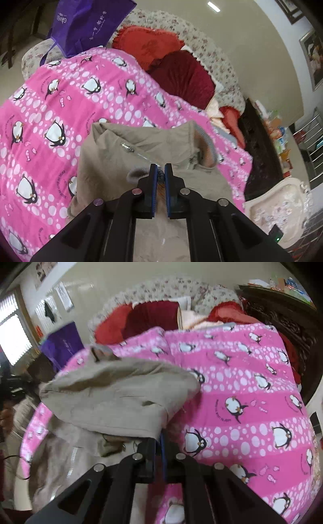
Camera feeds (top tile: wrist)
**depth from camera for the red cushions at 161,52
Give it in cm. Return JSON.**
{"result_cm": 61.8}

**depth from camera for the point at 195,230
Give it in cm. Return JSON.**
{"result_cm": 4.6}

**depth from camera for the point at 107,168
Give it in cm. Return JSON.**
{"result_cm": 21.0}

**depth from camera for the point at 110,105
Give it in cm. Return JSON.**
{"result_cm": 25.7}

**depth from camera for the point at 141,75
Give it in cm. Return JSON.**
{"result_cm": 34.4}

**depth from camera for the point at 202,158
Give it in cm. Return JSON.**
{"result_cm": 32.3}

